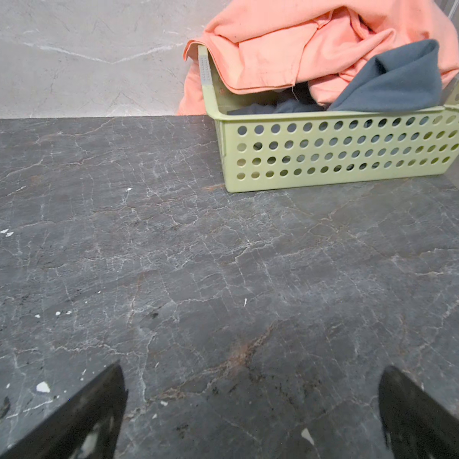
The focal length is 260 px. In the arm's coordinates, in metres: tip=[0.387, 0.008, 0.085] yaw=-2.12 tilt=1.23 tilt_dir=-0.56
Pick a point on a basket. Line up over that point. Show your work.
Basket: at (285, 150)
Where the gripper would land: (245, 421)
Offset right in the picture ~ 0.034 m
Offset up in the picture ~ 0.192 m
Picture right, in the arm's axes = (cos(yaw), sin(yaw)) = (cos(-2.12), sin(-2.12)) = (-0.522, -0.853)
Picture up, in the arm's axes = (-sin(yaw), cos(yaw)) = (0.853, -0.522)
Move = offset right * picture right + offset up * picture up = 0.034 * (-0.522, -0.853) + 0.192 * (0.853, -0.522) = (0.146, -0.129) m
New position = tip + move = (0.387, 0.008) + (0.146, -0.129) = (0.533, -0.121) m
Distance to move = sqrt(0.146**2 + (-0.129)**2) = 0.195 m
Lined up to begin with (within 0.02 m)? 0.195 >= 0.02, so no
